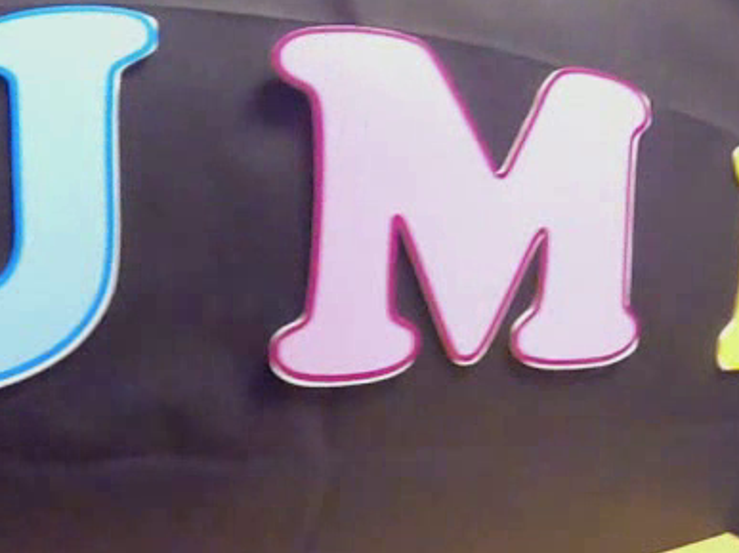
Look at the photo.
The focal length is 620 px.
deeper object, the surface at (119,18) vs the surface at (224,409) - the surface at (224,409)
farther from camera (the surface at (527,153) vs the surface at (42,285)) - the surface at (527,153)
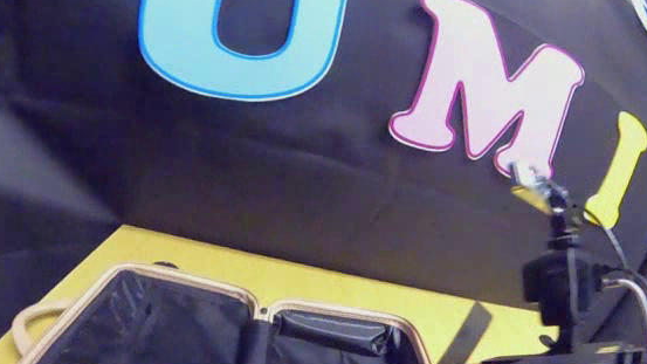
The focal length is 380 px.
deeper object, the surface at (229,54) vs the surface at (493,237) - the surface at (493,237)
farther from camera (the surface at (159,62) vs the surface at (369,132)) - the surface at (369,132)
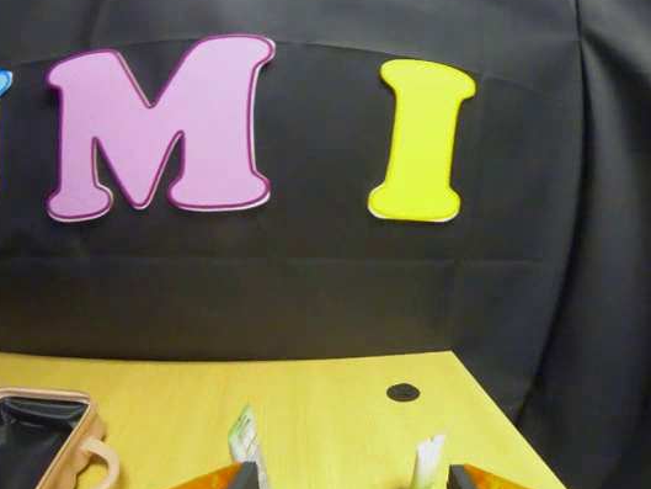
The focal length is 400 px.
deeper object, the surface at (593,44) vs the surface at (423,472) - the surface at (593,44)
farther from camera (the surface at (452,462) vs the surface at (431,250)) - the surface at (431,250)
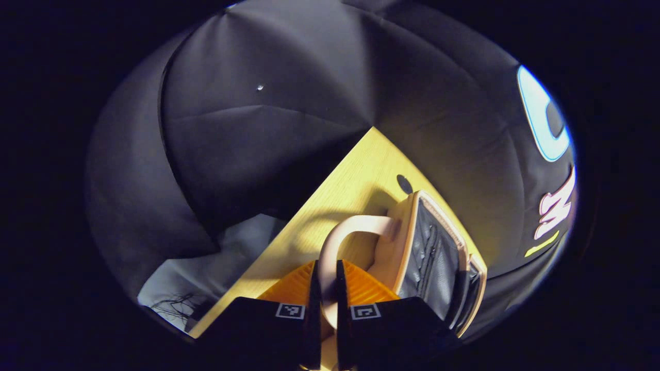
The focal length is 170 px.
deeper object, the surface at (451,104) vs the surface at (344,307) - the surface at (451,104)
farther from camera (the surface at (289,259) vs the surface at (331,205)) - the surface at (331,205)
